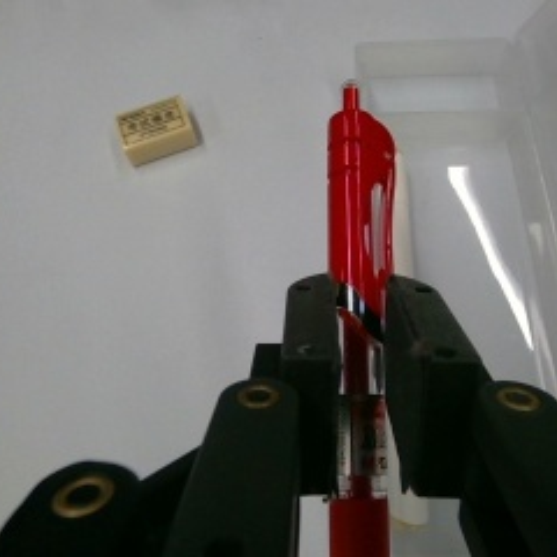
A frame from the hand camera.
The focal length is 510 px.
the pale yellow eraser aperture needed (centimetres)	3
